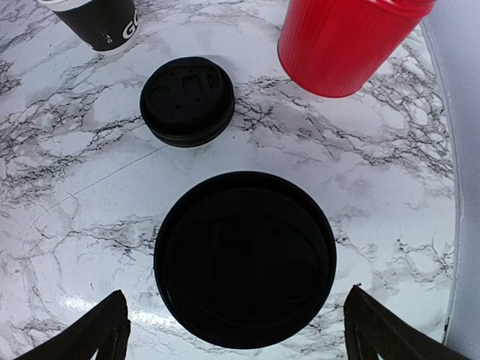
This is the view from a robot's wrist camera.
- Poking the black lid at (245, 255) so it drifts toward the black coffee cup at (106, 24): right or left side, as the camera sees it?
= right
- If a sensor reports each object's distance from the lens in meters, which reading would be higher, the black lid or the black coffee cup at (106, 24)?
= the black coffee cup
- If a laser pointer held at the red cup at (335, 41) put its dot on the black lid, in which direction across the image was it shining, right or left?
= left
- Suppose you skip the black lid except when it is nearer the camera than the black coffee cup at (106, 24). Do you skip the black lid?
= no
- Would a rule saying the gripper must be to the right of the black coffee cup at (106, 24), in the camera's view, be satisfied?
= yes
